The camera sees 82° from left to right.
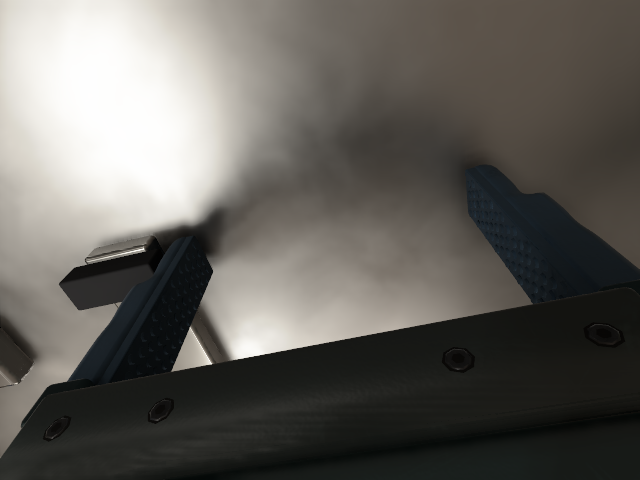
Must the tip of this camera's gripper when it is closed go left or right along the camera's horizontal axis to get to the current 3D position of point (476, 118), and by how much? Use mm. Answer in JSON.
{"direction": "right", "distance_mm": 54}

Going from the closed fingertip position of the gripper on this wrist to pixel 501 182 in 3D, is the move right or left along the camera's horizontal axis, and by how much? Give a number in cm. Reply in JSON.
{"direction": "right", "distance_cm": 5.7}

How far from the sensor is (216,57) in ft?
0.41

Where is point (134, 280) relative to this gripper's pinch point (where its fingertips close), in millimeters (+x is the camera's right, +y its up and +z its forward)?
(-77, -23, -6)

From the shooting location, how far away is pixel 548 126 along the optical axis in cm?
13.8

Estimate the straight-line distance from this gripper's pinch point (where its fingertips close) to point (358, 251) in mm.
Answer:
23

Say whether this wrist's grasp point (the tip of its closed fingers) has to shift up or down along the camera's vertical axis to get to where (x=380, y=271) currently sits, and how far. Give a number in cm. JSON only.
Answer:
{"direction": "down", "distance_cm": 2.1}

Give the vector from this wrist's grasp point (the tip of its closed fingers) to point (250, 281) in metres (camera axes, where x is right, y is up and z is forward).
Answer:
(-0.036, -0.026, 0.022)

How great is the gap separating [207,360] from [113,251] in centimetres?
7.1

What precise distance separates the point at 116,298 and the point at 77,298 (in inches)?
0.62

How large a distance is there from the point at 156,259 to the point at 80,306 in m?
0.04

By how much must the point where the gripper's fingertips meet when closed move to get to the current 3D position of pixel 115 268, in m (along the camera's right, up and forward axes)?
(-0.084, -0.018, -0.006)

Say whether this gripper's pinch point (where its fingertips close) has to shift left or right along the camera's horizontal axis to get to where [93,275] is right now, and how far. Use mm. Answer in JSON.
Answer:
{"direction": "left", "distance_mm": 93}

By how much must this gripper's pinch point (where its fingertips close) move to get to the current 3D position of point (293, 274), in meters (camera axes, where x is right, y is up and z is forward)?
(-0.016, -0.023, 0.020)

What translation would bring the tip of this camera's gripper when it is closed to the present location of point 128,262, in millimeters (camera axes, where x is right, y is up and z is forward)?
(-80, -15, -5)

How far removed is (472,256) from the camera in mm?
168

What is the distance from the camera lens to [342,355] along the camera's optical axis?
0.06 m

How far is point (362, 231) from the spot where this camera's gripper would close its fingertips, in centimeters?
1.7

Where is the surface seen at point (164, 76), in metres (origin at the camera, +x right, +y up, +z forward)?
(-0.054, 0.057, 0.128)

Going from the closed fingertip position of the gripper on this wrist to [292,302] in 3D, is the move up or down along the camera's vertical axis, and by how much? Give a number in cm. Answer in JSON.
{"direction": "down", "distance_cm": 3.7}
